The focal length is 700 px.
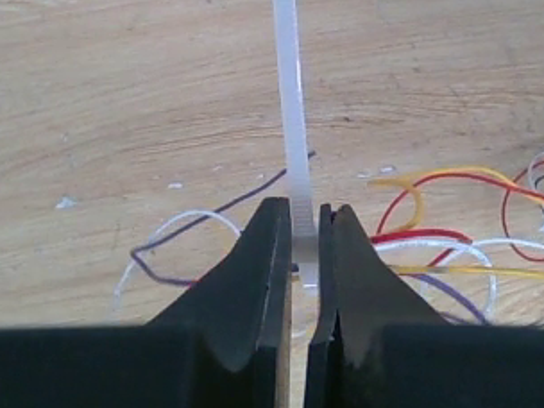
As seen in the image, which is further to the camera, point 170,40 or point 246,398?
point 170,40

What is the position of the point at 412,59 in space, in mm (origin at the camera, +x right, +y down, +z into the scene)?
(94, -96, 457)

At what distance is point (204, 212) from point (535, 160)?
0.211m

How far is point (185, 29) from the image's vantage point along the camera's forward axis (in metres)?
0.464

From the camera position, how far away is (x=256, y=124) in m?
0.446

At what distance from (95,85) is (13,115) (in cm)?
5.4

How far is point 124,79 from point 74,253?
11.5cm

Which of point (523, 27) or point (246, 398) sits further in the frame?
point (523, 27)

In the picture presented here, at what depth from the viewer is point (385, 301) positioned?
0.296ft

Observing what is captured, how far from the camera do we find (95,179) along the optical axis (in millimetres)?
437

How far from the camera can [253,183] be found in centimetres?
43.5

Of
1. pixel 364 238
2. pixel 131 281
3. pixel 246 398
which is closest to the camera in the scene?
pixel 246 398

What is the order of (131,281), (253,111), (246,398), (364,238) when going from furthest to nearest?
(253,111)
(131,281)
(364,238)
(246,398)

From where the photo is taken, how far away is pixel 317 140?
442 millimetres

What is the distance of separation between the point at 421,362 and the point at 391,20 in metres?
0.457

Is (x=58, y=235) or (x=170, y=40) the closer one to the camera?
(x=58, y=235)

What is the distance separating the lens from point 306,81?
45.3 centimetres

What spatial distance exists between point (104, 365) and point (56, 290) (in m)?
0.404

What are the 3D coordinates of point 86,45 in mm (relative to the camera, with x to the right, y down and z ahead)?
(-122, -105, 462)

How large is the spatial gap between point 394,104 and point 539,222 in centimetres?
11.7

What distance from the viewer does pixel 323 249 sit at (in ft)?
0.371

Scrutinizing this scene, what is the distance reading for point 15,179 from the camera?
437mm

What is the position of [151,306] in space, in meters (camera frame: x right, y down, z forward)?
(-0.070, 0.059, 0.416)
